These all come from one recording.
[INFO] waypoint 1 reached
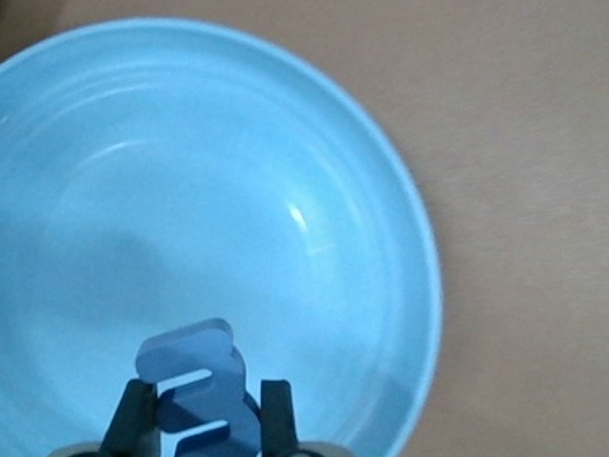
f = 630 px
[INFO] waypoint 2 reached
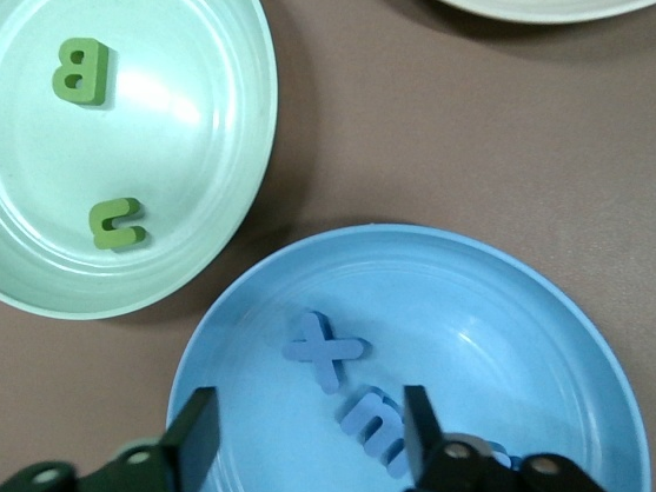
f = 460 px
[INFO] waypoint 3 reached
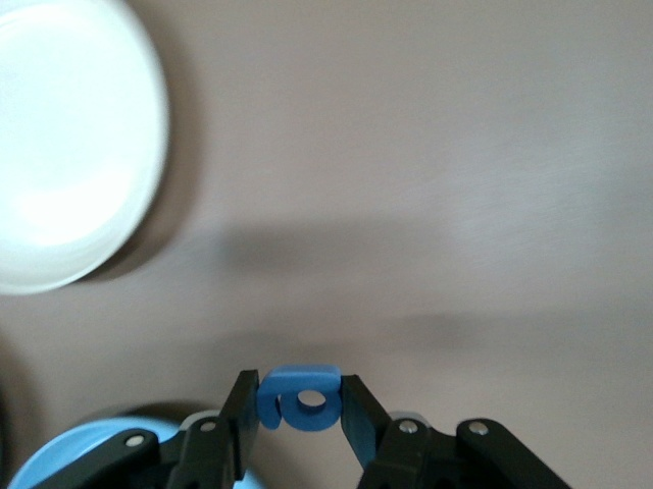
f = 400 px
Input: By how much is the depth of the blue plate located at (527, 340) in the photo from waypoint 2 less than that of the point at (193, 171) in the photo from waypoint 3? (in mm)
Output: 55 millimetres
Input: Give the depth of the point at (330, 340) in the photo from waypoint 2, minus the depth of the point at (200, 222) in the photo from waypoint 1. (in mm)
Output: -33 millimetres
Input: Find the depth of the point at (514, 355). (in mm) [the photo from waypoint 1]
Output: 255 millimetres
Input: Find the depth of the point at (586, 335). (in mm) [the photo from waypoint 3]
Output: 221 millimetres
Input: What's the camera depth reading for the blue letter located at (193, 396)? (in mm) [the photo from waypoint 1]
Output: 145 millimetres
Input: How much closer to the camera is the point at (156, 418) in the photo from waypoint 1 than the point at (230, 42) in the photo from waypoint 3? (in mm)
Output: 93 millimetres
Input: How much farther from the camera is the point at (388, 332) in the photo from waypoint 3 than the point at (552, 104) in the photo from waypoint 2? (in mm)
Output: 40 millimetres
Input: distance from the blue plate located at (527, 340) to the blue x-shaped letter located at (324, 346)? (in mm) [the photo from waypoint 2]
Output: 88 millimetres
